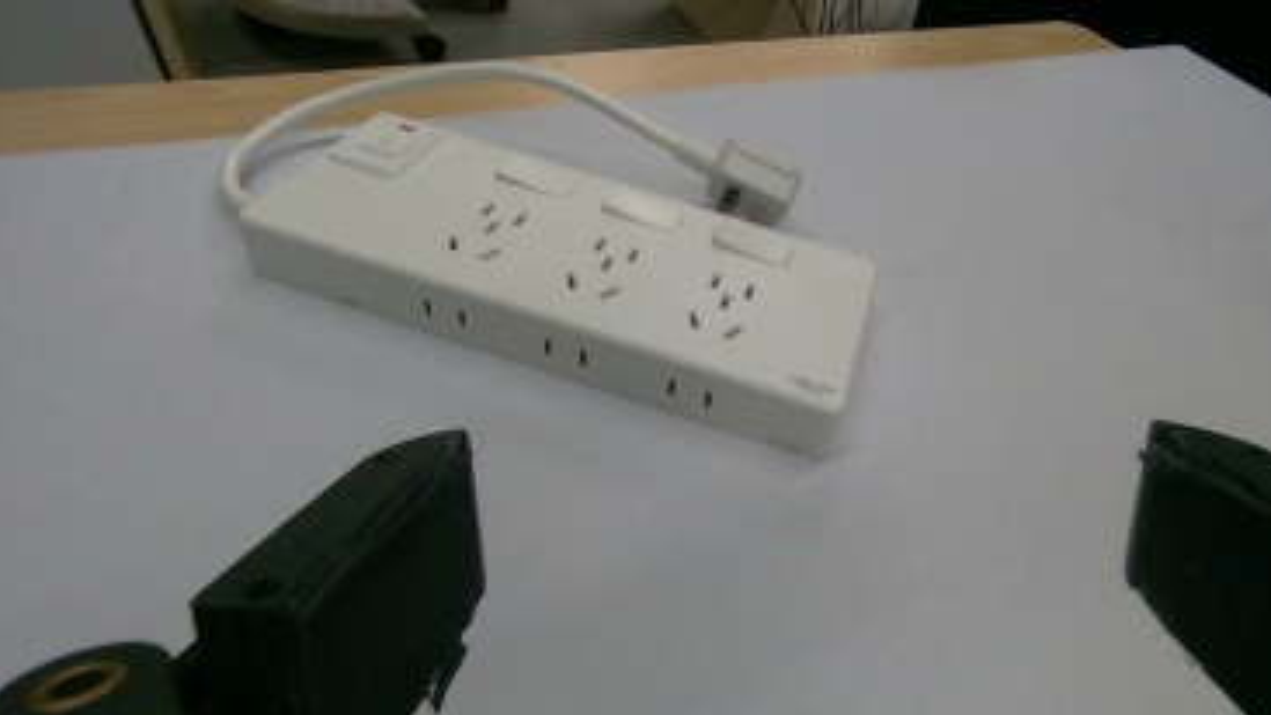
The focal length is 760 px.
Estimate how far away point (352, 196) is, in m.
0.269
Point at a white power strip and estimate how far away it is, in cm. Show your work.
Pixel: (599, 282)
Endpoints: (279, 184), (853, 361)
Size in pixels = √((853 − 279)² + (361 − 184)²) = 601 px
Real size ≈ 21.2 cm
Distance = focal length × real size / size in pixels = 760 × 21.2 / 601 = 26.8 cm
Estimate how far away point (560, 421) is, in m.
0.248
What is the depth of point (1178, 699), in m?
0.216
